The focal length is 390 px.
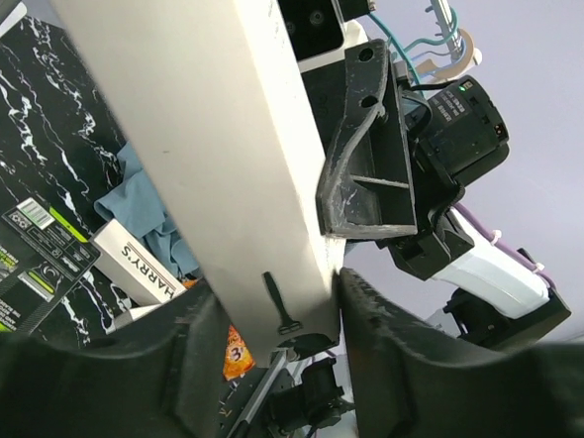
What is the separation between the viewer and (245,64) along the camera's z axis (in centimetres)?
7.7

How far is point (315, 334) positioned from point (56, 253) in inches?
14.48

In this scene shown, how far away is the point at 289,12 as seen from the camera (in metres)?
0.224

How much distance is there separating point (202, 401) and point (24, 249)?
1.183ft

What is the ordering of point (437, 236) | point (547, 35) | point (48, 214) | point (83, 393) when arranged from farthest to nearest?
point (547, 35) → point (48, 214) → point (437, 236) → point (83, 393)

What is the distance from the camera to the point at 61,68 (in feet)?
2.134

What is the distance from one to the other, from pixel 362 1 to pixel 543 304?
0.390 m

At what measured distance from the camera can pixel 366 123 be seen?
0.548ft

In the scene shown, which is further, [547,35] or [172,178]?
[547,35]

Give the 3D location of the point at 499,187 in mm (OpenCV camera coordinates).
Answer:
(414, -62, 765)

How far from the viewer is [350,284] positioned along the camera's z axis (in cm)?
12.5

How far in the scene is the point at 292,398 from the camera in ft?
2.009

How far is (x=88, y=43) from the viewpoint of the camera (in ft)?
0.236

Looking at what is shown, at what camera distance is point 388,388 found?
0.079 meters

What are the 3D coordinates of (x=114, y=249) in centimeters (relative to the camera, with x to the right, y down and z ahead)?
(-22.8, 3.9, 49.4)

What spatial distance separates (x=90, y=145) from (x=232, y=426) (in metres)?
0.486

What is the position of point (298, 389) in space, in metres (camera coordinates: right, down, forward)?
(0.011, 0.278, 0.620)

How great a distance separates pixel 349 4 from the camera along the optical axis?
0.735ft

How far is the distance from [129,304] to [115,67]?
49.4cm

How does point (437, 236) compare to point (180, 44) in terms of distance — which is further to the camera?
point (437, 236)

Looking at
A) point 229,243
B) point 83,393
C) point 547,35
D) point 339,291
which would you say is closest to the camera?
point 83,393

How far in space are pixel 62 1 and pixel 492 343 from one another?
51.8cm

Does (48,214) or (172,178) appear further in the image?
(48,214)
